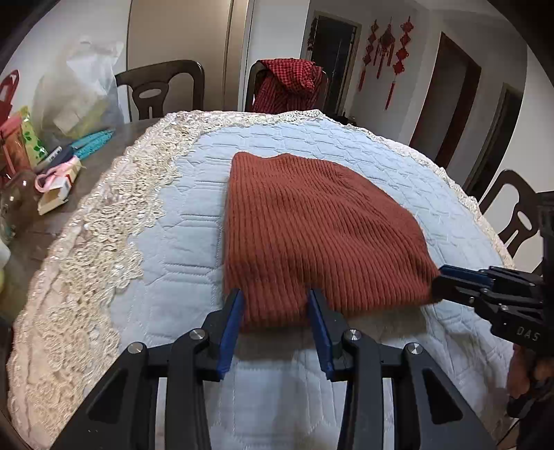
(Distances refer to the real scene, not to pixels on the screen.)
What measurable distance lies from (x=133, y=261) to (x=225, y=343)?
128 mm

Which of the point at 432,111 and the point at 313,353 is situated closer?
the point at 313,353

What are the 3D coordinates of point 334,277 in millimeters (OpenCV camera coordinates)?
(37, 23, 125)

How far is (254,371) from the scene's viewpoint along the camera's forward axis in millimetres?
113

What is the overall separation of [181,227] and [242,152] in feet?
0.40

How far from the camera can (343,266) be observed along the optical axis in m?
0.13

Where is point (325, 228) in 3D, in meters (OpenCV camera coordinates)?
(0.037, -0.007, 0.151)

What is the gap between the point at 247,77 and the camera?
0.85 m

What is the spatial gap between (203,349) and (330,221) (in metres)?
0.12

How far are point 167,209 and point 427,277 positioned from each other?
0.25 meters

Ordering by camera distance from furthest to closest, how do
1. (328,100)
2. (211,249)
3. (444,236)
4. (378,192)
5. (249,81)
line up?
(328,100) > (249,81) > (444,236) > (378,192) > (211,249)

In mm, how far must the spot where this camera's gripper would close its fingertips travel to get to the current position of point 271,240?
34

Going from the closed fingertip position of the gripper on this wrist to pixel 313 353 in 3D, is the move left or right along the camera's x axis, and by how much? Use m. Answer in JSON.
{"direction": "right", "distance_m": 0.027}

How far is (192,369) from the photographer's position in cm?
5.8

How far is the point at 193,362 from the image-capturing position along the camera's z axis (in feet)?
0.20

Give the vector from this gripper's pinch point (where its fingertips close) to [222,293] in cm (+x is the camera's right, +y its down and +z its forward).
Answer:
(-3.7, 0.5, 1.8)

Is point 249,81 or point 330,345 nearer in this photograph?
point 330,345

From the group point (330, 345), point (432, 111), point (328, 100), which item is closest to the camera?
point (330, 345)

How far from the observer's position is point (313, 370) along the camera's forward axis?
117mm

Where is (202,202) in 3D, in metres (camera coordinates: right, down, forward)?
(-0.075, -0.038, 0.214)

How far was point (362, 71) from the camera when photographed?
7.537ft

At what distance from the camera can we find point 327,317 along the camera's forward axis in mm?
91

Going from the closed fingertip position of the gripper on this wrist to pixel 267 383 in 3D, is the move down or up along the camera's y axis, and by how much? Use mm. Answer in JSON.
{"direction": "down", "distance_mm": 54}

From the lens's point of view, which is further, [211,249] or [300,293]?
[211,249]

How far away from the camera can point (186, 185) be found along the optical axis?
23.2 centimetres

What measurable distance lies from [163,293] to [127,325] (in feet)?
0.12

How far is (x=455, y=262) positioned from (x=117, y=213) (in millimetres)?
422
